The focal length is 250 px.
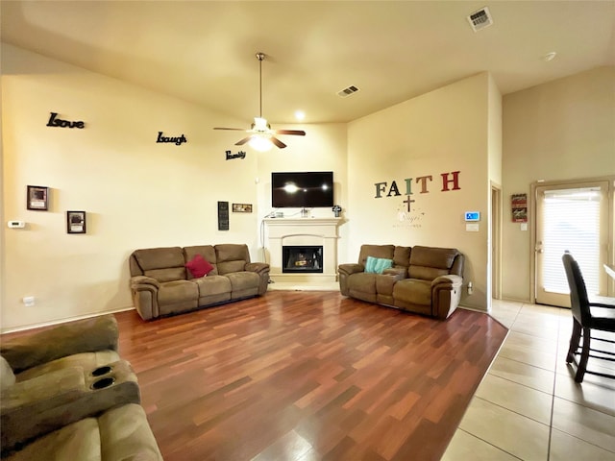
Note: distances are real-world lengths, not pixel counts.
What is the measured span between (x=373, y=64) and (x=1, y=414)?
15.5 ft

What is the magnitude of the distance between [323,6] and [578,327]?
4115 mm

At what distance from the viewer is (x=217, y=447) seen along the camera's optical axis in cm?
156

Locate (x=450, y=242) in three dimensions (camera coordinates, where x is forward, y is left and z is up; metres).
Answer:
(4.37, -2.45, -0.21)

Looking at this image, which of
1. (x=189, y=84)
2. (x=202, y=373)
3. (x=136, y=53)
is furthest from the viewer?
(x=189, y=84)

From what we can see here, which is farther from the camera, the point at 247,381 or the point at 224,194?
the point at 224,194

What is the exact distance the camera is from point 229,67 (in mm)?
3828

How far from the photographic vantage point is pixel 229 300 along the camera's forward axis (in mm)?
4508

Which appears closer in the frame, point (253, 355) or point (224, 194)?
point (253, 355)

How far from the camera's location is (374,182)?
5.46 metres

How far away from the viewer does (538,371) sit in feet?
7.77

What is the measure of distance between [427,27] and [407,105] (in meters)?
1.91

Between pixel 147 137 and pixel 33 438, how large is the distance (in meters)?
4.57

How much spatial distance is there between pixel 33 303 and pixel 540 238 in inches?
307

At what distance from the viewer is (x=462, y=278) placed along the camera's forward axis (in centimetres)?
416

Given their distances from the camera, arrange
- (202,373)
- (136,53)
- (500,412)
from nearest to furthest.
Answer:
1. (500,412)
2. (202,373)
3. (136,53)

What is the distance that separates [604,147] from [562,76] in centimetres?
130

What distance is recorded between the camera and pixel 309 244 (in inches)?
235

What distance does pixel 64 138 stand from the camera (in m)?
3.73

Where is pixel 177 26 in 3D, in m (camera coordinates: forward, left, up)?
(3.02, 1.55, 2.43)

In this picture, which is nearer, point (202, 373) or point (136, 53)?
point (202, 373)

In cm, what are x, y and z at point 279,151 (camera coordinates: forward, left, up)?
(600, 67, 187)

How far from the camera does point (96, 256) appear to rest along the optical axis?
3.96 metres
